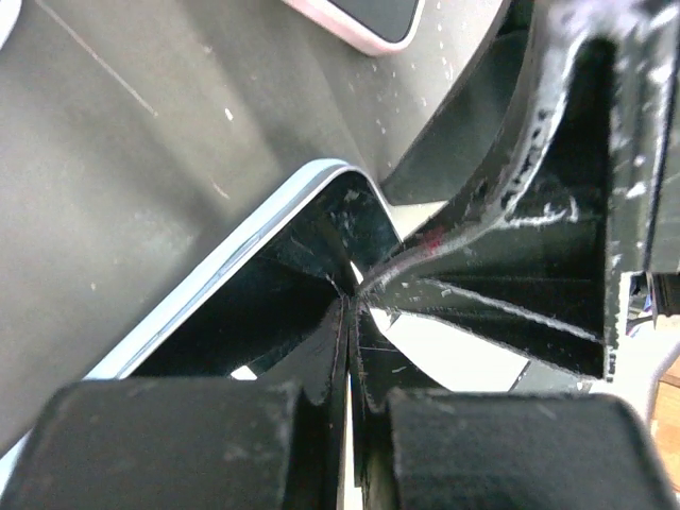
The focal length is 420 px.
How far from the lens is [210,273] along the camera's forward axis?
13.1cm

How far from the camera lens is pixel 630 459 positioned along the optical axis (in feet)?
0.10

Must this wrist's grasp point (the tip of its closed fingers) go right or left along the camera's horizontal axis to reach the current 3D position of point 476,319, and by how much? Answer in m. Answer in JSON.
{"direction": "right", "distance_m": 0.039}

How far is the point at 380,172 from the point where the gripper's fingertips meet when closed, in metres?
0.06

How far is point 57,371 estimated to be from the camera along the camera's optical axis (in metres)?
0.11

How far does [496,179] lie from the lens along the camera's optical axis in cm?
7.1

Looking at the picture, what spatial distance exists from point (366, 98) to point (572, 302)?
107 millimetres

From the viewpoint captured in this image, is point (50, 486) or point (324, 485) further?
point (324, 485)

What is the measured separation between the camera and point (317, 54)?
0.14 meters

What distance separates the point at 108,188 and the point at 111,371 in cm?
5.2

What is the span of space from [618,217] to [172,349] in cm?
11.9

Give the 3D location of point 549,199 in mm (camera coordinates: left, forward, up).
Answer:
(-34, 70, 10)

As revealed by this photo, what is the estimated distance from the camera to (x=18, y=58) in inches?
3.78

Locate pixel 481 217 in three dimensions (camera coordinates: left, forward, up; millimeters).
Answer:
(-25, 76, 7)

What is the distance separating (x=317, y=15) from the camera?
0.438 feet

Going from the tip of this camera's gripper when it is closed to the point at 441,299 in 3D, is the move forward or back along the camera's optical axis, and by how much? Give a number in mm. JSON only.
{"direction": "back", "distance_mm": 25}

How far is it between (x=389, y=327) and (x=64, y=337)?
0.13 m

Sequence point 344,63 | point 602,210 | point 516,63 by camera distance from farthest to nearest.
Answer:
point 344,63
point 516,63
point 602,210

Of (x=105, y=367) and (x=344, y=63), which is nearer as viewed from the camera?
(x=105, y=367)

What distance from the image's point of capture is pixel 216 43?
12.3 centimetres

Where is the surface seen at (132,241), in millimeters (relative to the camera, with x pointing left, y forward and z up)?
(62, 119, 4)

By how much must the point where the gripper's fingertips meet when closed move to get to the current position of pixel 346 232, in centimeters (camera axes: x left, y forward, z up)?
(0.0, 0.1, 2.8)

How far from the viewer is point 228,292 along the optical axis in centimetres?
13.2

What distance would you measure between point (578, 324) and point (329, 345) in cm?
5.7

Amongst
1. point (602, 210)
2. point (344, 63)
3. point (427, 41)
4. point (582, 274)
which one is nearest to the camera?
point (602, 210)

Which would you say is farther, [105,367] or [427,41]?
[427,41]
